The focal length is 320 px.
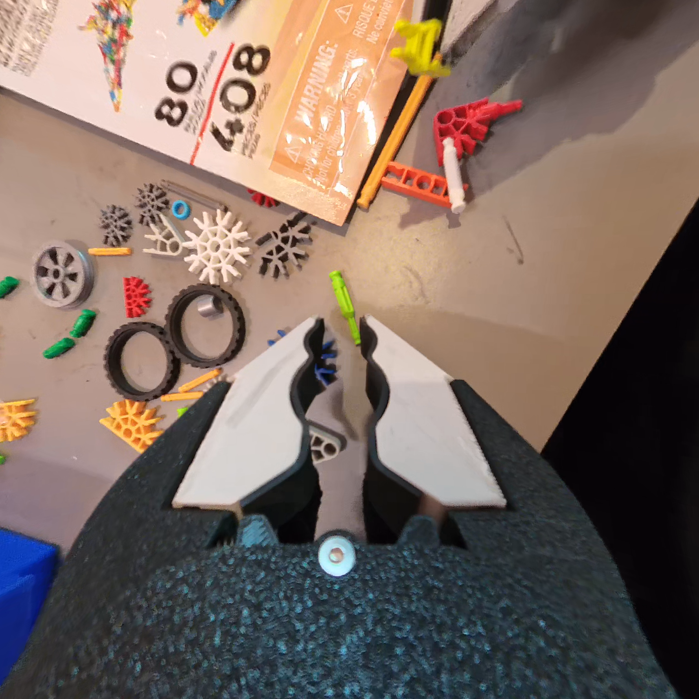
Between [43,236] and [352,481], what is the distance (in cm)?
23.1

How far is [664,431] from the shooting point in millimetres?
137

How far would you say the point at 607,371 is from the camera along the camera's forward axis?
0.154m

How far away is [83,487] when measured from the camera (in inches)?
7.35

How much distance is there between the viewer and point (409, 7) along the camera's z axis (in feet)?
0.439

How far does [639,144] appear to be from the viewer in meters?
0.137

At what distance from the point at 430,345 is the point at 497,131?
101 millimetres

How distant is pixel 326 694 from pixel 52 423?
0.770 ft

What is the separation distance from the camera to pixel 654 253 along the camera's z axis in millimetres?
137

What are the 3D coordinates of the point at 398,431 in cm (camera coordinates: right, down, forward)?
(1.2, 2.0, 7.9)

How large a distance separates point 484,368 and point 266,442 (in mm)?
112

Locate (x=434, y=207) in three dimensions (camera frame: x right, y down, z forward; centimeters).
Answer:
(4.0, -6.7, 15.1)

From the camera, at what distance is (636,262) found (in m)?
0.138

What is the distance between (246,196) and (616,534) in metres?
0.251

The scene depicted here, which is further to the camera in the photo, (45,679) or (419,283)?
(419,283)

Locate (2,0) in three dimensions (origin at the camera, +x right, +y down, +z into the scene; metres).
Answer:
(-0.196, -0.196, 0.177)

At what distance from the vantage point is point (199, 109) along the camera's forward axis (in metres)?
0.156

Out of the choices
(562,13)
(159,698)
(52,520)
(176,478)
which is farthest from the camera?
(52,520)

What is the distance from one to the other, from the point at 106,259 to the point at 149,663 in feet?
0.670

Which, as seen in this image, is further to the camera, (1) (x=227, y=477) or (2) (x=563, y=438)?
(2) (x=563, y=438)

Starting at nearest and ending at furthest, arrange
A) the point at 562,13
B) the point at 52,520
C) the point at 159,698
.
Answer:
the point at 159,698
the point at 562,13
the point at 52,520

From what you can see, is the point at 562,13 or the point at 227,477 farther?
the point at 562,13

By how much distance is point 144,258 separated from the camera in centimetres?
17.7
